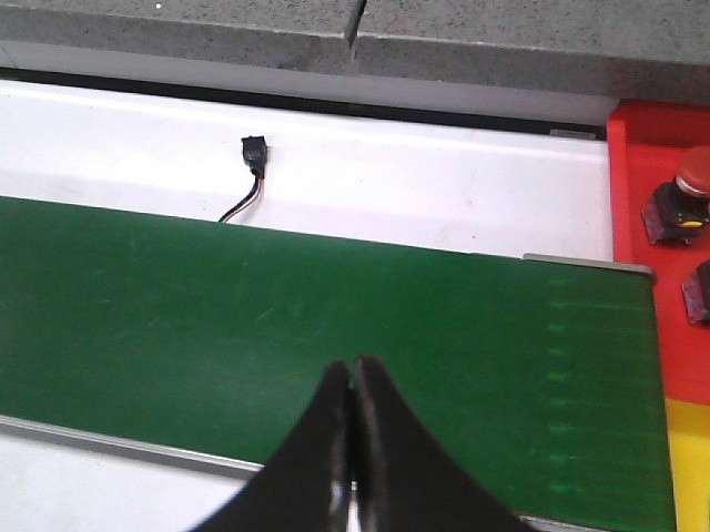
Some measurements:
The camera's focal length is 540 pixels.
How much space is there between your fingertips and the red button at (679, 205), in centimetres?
35.6 centimetres
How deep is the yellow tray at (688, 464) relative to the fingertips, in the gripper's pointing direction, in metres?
0.175 metres
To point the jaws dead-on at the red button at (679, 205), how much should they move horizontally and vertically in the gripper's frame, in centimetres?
22.3 centimetres to the right, 3.3 centimetres down
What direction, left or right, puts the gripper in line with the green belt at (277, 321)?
left
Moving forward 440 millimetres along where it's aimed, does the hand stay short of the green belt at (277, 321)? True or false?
false
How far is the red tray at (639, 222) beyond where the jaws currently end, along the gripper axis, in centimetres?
31.1 centimetres
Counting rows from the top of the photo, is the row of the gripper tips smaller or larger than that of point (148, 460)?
smaller
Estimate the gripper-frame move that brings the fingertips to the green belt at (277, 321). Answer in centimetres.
4.9 centimetres to the left, 8.5 centimetres down, 19.9 centimetres forward
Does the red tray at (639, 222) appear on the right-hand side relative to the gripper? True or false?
true
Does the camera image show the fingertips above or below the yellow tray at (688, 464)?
above
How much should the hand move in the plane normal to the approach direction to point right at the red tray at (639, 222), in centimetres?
21.7 centimetres to the right, 5.6 centimetres down
